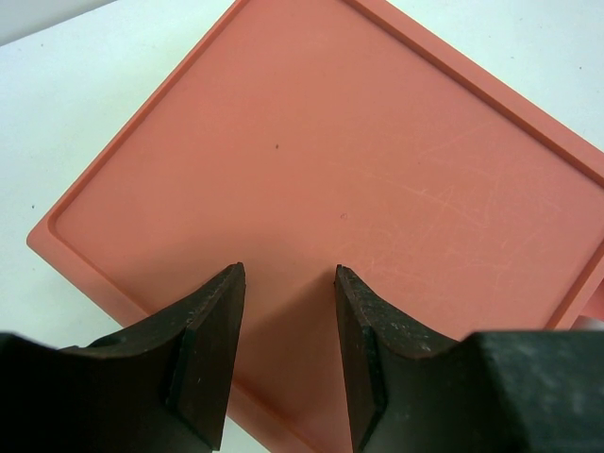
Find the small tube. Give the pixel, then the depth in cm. I don't see a small tube.
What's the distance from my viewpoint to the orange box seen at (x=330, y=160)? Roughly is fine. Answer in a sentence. Along the camera's viewing axis, the orange box seen at (x=330, y=160) is 16 centimeters out.
